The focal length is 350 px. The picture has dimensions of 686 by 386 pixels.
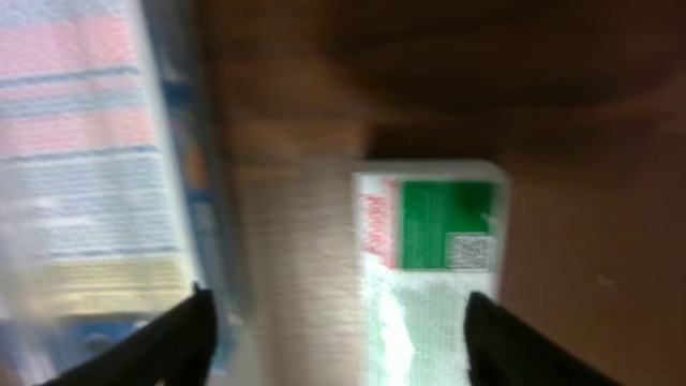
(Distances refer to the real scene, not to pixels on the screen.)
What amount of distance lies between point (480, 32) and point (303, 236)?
10.9 centimetres

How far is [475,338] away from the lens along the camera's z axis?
0.286ft

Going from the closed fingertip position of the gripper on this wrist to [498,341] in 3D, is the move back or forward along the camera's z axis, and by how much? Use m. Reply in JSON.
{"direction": "back", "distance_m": 0.020}

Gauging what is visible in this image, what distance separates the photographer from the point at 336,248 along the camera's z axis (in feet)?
0.519

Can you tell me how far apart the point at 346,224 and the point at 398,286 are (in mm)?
37

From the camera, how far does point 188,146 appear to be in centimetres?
15.4

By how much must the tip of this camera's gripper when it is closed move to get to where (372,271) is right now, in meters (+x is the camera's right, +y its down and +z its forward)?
(0.012, -0.005, 0.035)

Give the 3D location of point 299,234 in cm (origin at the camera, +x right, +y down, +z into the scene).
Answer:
(-1.8, 2.0, 15.9)

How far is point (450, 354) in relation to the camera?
0.136 metres

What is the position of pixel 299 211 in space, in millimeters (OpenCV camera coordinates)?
(-18, 9, 156)

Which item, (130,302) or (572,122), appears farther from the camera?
(130,302)

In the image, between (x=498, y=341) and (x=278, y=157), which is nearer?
(x=498, y=341)

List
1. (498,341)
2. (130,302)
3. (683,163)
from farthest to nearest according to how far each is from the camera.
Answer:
(130,302), (683,163), (498,341)

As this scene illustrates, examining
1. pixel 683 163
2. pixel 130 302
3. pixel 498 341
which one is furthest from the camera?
pixel 130 302

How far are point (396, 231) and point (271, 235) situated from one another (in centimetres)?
6.3

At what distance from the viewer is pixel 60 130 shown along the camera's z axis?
0.526ft

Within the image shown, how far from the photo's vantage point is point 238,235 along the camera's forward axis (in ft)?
0.534

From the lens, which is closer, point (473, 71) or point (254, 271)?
point (473, 71)

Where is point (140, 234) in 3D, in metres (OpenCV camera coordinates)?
(-0.098, 0.021, 0.170)

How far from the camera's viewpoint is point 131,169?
16.1 centimetres

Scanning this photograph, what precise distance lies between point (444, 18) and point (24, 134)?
0.195 meters

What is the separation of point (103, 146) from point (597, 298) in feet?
0.758

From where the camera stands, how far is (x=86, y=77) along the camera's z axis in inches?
5.97

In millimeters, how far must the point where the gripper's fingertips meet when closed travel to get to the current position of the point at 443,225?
52

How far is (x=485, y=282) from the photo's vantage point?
12.6 centimetres

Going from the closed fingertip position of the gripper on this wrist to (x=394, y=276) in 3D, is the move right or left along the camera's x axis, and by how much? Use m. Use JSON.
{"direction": "right", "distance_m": 0.021}

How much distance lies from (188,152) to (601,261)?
0.184 m
